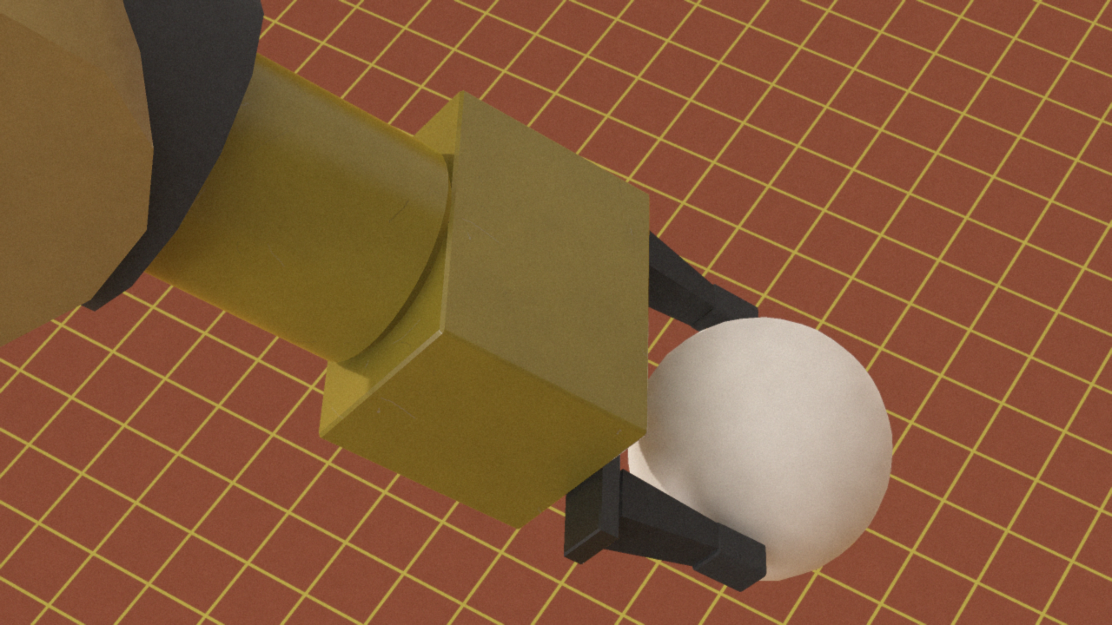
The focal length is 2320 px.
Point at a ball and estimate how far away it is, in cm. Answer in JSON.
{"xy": [769, 438], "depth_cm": 55.5}
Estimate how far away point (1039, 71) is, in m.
0.952
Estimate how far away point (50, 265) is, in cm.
47.1
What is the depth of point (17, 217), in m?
0.458
